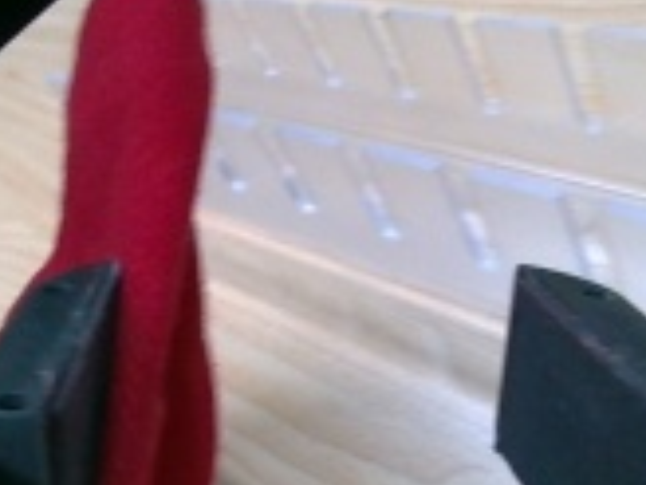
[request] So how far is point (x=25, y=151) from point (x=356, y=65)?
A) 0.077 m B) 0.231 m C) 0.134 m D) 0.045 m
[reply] B
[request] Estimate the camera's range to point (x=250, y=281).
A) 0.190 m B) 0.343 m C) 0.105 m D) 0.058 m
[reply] B
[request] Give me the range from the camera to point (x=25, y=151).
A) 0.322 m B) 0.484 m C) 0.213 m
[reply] B
